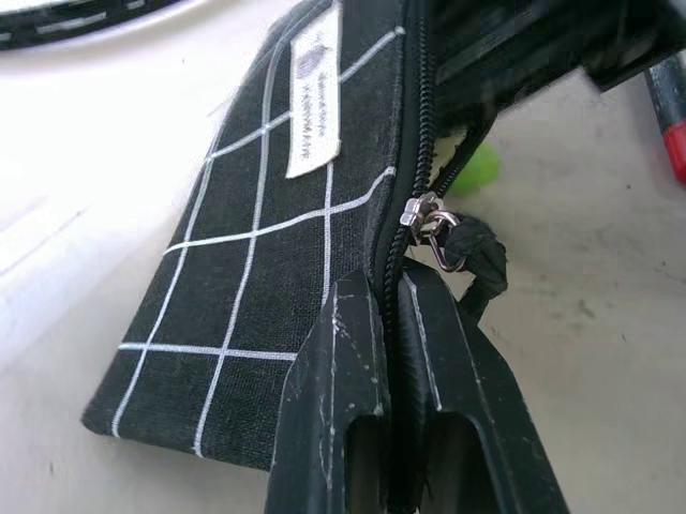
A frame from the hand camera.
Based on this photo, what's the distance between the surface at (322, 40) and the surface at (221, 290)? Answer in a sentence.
They're about 93 mm apart.
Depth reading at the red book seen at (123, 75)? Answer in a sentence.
No red book in view, so I can't say.
